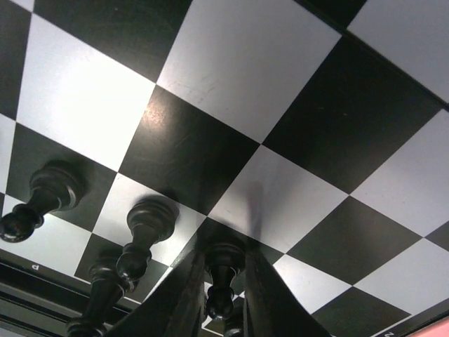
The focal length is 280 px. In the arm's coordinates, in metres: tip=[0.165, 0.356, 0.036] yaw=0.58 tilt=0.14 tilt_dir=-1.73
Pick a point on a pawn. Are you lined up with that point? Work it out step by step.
Pawn: at (57, 185)
Where the gripper would land: (227, 265)
Error right in the picture ≈ -0.051 m
Error up in the picture ≈ 0.031 m
Picture right, in the arm's axes = (cos(yaw), sin(yaw)) = (cos(0.58), sin(0.58)) = (0.836, 0.548)
Picture up, in the arm's axes = (-sin(yaw), cos(yaw)) = (-0.548, 0.836)
Move = error right * picture right + error up * picture up = -0.051 * (0.836, 0.548) + 0.031 * (-0.548, 0.836) = (-0.060, -0.002) m
Goal = tip + move = (0.165, 0.356) + (-0.060, -0.002) = (0.105, 0.354) m
Length of the move = sqrt((-0.060)^2 + (-0.002)^2) = 0.060 m
Lined up (within 0.02 m)? 0.060 >= 0.02, so no
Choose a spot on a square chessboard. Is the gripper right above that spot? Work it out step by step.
Square chessboard: at (287, 119)
Where the gripper would land: (227, 265)
Error right in the picture ≈ 0.015 m
Error up in the picture ≈ 0.052 m
Picture right, in the arm's axes = (cos(yaw), sin(yaw)) = (cos(0.58), sin(0.58)) = (0.836, 0.548)
Picture up, in the arm's axes = (-sin(yaw), cos(yaw)) = (-0.548, 0.836)
Move = error right * picture right + error up * picture up = 0.015 * (0.836, 0.548) + 0.052 * (-0.548, 0.836) = (-0.016, 0.052) m
Goal = tip + move = (0.165, 0.356) + (-0.016, 0.052) = (0.149, 0.408) m
Length of the move = sqrt((-0.016)^2 + 0.052^2) = 0.054 m
Lined up (within 0.02 m)? 0.054 >= 0.02, so no
